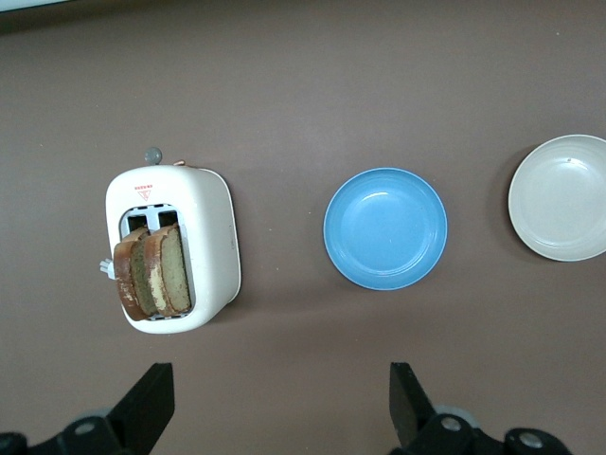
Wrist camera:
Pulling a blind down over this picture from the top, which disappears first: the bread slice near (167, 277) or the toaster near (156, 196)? the toaster
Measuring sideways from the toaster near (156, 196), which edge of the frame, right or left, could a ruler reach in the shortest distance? left
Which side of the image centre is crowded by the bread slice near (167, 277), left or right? left
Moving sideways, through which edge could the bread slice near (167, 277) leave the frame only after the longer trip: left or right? right
